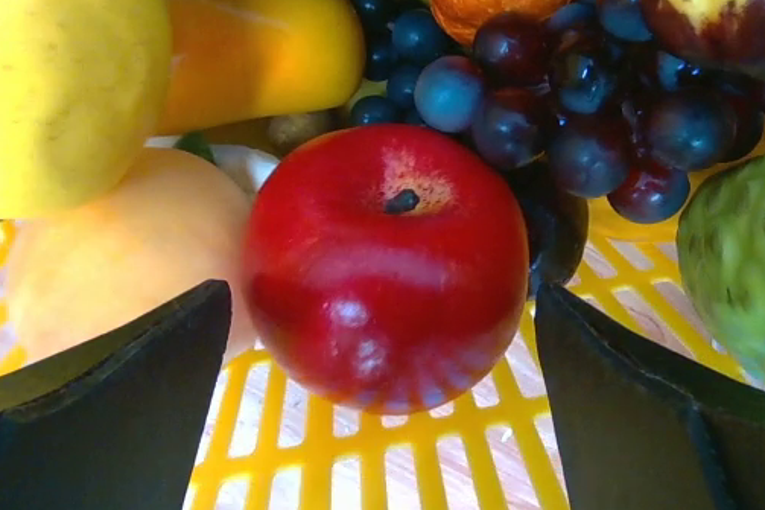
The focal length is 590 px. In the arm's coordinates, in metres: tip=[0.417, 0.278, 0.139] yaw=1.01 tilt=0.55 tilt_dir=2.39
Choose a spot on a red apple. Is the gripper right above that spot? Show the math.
Red apple: at (388, 250)
Where the gripper would land: (380, 297)
Gap right in the picture: about 0.001 m
Gap up in the picture: about 0.015 m
Picture right, in the arm's axes = (cos(yaw), sin(yaw)) = (cos(1.01), sin(1.01)) = (0.532, 0.847)
Picture up, in the arm's axes = (-sin(yaw), cos(yaw)) = (-0.847, 0.532)
Move = gap right * picture right + gap up * picture up = 0.001 * (0.532, 0.847) + 0.015 * (-0.847, 0.532) = (-0.012, 0.009) m
New position = tip + move = (0.417, 0.278) + (-0.012, 0.009) = (0.405, 0.287) m
Length of the move = sqrt((-0.012)^2 + 0.009^2) = 0.015 m
Lined up (within 0.02 m)? 0.015 < 0.02, so yes
